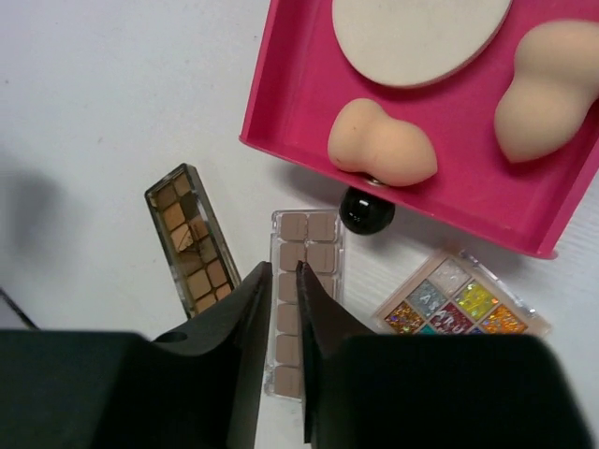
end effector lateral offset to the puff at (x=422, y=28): 7 cm right
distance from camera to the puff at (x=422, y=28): 18 cm
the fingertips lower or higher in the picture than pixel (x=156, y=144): lower
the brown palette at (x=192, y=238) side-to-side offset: 8 cm left
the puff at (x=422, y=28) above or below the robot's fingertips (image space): above
